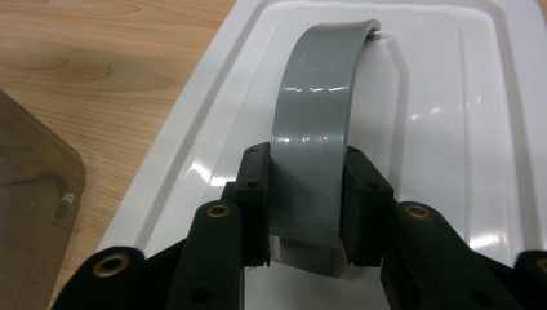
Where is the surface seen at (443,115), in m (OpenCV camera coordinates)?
(0.083, -0.019, 0.137)

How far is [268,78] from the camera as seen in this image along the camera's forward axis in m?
0.163

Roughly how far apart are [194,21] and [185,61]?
0.040 m

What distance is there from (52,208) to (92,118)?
0.056 meters

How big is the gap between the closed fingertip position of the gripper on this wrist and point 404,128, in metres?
0.063

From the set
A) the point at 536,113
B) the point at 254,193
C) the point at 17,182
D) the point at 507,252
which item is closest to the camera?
the point at 254,193

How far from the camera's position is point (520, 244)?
103 mm

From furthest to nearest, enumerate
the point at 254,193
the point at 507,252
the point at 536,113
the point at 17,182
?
1. the point at 17,182
2. the point at 536,113
3. the point at 507,252
4. the point at 254,193

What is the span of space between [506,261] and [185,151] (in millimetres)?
139

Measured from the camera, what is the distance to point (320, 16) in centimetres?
18.3

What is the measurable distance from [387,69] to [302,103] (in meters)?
0.088

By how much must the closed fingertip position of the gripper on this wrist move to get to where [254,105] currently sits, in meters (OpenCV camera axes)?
(-0.019, -0.034, 0.043)

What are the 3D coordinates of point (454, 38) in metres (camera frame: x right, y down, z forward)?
(0.103, -0.066, 0.158)

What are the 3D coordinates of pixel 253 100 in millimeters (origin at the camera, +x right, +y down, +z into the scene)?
(-11, -31, 157)

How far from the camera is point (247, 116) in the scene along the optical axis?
15.2 centimetres

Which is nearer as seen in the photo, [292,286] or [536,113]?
[292,286]

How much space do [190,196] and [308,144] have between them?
0.072 metres

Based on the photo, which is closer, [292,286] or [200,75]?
[292,286]

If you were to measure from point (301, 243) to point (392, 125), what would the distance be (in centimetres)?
8.0

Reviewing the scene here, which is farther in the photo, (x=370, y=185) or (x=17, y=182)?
(x=17, y=182)

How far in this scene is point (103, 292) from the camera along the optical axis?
0.052 m

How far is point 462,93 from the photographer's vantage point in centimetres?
14.1

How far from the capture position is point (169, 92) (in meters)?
0.169

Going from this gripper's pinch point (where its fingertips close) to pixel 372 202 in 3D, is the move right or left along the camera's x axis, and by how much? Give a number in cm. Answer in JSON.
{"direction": "right", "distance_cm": 1.7}

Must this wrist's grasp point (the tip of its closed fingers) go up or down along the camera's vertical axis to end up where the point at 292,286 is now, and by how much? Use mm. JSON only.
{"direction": "down", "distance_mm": 45}

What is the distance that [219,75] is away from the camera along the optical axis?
6.69 inches

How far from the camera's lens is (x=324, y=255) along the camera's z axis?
3.58 inches
